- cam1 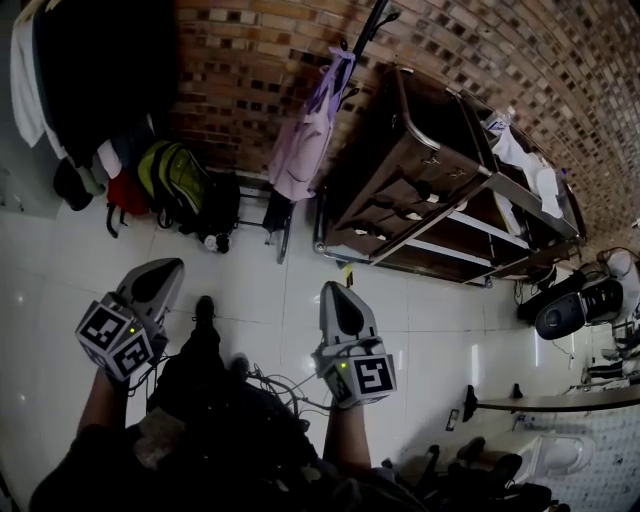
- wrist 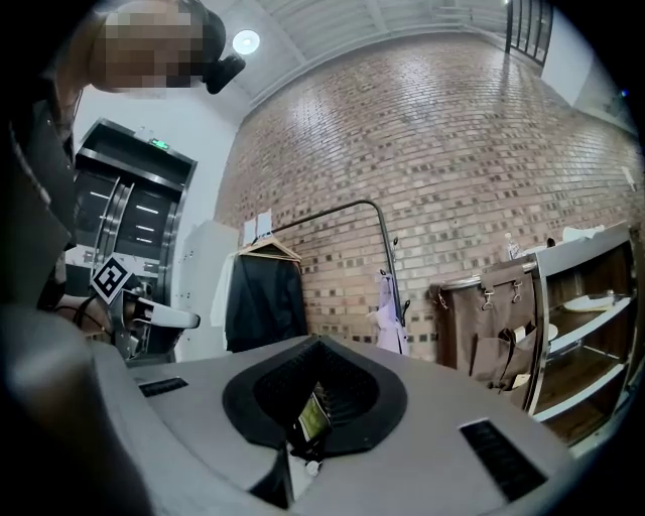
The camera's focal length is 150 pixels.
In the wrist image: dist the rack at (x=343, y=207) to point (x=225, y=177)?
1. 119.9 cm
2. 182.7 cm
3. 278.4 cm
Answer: 3. 278.4 cm
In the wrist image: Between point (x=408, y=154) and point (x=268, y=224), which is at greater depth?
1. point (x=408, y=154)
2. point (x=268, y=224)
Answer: 2. point (x=268, y=224)
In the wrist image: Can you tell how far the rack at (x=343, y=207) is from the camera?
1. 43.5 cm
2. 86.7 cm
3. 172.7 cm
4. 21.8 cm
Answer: 2. 86.7 cm
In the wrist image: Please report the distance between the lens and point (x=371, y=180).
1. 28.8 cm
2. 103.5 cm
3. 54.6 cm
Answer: 2. 103.5 cm
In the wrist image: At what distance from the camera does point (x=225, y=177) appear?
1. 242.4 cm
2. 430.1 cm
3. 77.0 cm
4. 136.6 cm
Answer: 1. 242.4 cm
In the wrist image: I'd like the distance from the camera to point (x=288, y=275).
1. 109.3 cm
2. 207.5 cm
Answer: 1. 109.3 cm
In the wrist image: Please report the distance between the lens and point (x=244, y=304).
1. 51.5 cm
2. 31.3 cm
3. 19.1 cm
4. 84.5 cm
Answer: 4. 84.5 cm
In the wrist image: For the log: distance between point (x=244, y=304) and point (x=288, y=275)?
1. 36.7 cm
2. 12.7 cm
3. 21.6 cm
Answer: 1. 36.7 cm
